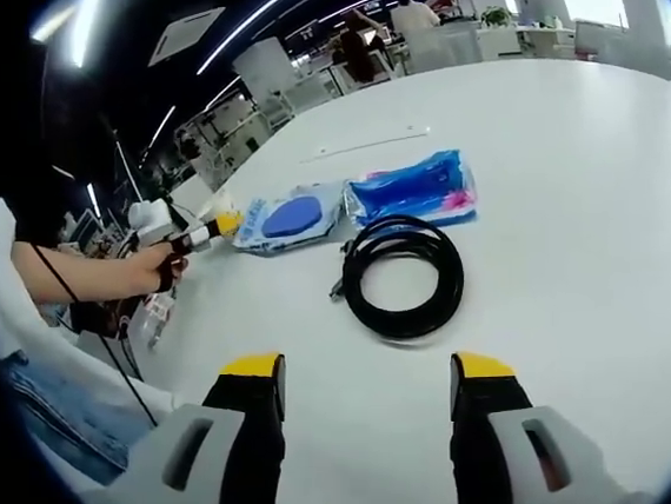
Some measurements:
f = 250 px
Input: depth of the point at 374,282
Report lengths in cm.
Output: Roughly 22.1 centimetres.
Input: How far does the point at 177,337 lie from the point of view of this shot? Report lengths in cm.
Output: Roughly 33.8 centimetres.
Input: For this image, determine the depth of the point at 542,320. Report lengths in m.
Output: Roughly 0.121 metres.
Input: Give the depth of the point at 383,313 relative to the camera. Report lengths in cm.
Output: Roughly 18.0 centimetres.
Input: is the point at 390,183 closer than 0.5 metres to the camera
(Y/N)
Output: Y.
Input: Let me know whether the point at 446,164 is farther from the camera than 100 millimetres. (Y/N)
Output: Y.
